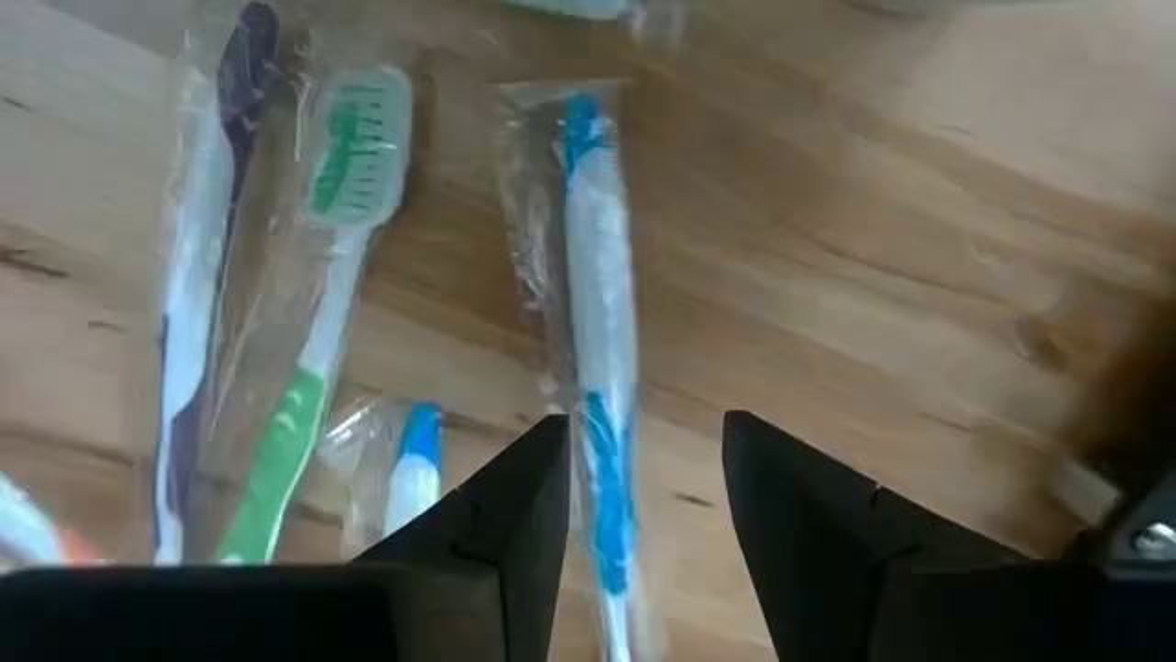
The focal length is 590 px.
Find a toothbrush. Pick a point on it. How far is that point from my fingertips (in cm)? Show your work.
Where the fingertips would meet: at (657, 431), depth ≈ 10.9 cm
Toothbrush: at (230, 116), depth ≈ 11.5 cm
Forward = object depth - fingertip depth = 11.5 - 10.9 = 0.6 cm
Right of the fingertips ≈ -8.3 cm
Down from the fingertips ≈ -6.0 cm
Distance = sqrt(forward^2 + right^2 + down^2) = sqrt(0.6^2 + (-8.3)^2 + (-6.0)^2) = 10.3 cm
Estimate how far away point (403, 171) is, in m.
0.119
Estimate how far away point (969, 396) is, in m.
0.147
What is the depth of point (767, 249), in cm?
13.2
